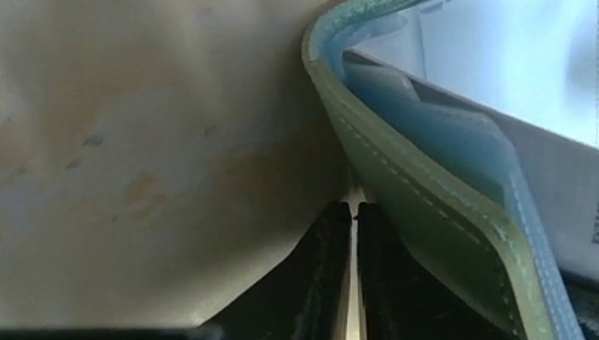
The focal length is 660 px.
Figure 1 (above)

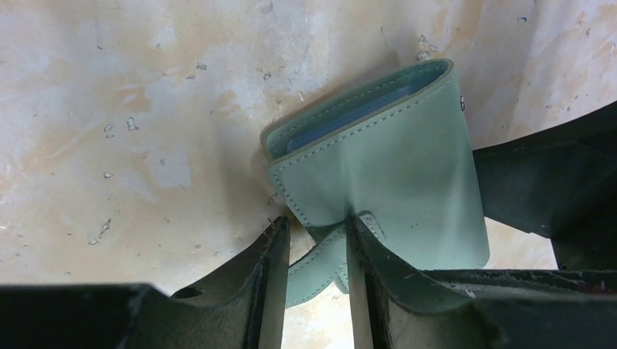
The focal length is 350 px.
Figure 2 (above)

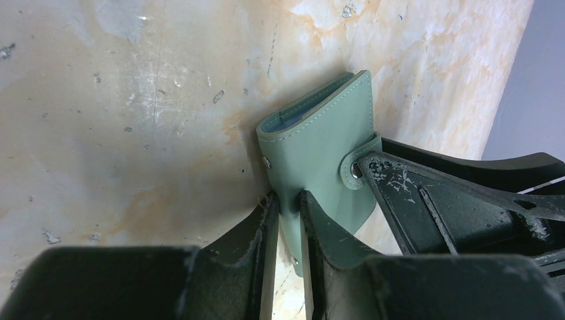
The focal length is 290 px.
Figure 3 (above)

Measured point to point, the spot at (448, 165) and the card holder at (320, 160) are 9.5 centimetres apart.
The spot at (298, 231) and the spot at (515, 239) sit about 11.2 centimetres from each other.
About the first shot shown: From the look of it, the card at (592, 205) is 10.3 centimetres from the camera.
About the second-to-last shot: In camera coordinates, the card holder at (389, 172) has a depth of 13.7 centimetres.
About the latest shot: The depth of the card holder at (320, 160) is 14.6 centimetres.
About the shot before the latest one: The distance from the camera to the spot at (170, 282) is 14.2 centimetres.
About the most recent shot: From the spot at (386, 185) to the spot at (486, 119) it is 38.1 centimetres.
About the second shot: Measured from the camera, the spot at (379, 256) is 9.8 centimetres away.
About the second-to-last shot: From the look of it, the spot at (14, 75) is 9.6 centimetres from the camera.
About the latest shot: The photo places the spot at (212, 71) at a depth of 10.8 centimetres.
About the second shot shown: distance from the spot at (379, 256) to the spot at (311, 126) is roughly 6.0 centimetres
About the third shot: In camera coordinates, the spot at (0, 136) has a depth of 7.3 centimetres.
